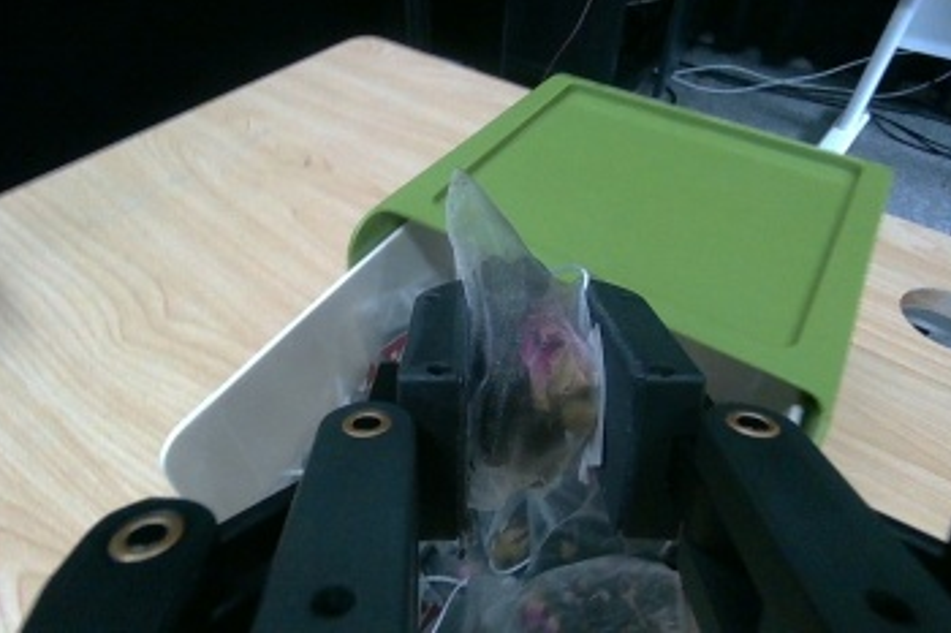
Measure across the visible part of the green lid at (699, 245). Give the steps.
True size ~ 13.6 cm
Opposite edges: (454, 153), (856, 305)
Size in the image = sqrt((856 - 454)**2 + (305 - 153)**2) = 430 px
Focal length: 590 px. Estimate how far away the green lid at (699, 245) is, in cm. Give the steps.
Depth = focal length * true size / size in the image = 590 * 13.6 / 430 = 18.7 cm
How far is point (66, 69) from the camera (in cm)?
86.3
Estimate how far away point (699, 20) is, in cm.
193.1
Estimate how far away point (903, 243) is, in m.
0.379
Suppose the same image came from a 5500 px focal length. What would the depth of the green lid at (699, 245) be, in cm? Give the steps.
Depth = focal length * true size / size in the image = 5500 * 13.6 / 430 = 174.0 cm
